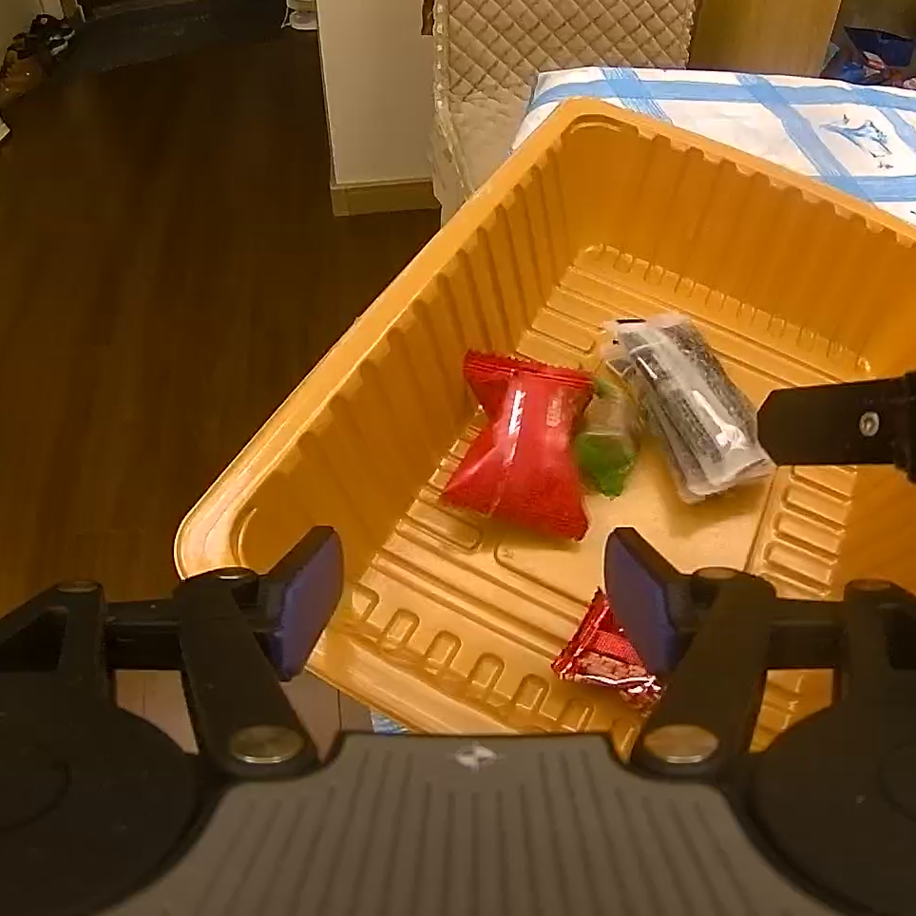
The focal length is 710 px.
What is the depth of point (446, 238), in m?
0.25
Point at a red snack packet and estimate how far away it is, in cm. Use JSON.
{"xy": [516, 472], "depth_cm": 23.7}
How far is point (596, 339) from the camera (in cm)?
30.9
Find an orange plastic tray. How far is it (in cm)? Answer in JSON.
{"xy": [616, 211], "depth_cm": 33.4}
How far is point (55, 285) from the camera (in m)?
1.40
